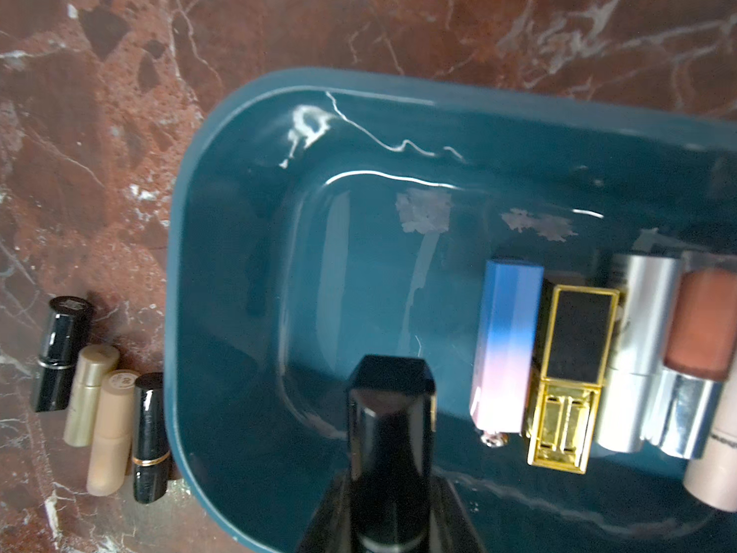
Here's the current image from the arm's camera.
- between the silver lipstick near column 635, row 350 and the black lipstick near column 387, row 427 which is further from camera
- The silver lipstick is farther.
- Between the gold-framed lipstick near column 570, row 370 and the coral lipstick near column 704, row 336, how far is it?
- Approximately 4.9 centimeters.
- what is distance of the blue-and-pink lipstick near column 503, row 350 to the camera
- Around 14.3 centimeters.
- How long would the coral lipstick near column 704, row 336 be if I held it up to a ruler?
- I make the coral lipstick near column 704, row 336 about 7.4 centimeters.
